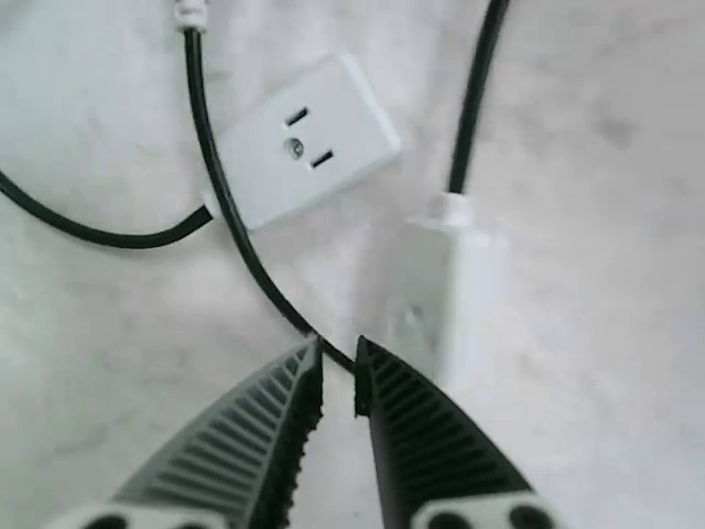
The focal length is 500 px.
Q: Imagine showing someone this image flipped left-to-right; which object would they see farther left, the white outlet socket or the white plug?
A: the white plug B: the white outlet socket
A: A
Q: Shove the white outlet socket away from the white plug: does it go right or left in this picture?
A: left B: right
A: A
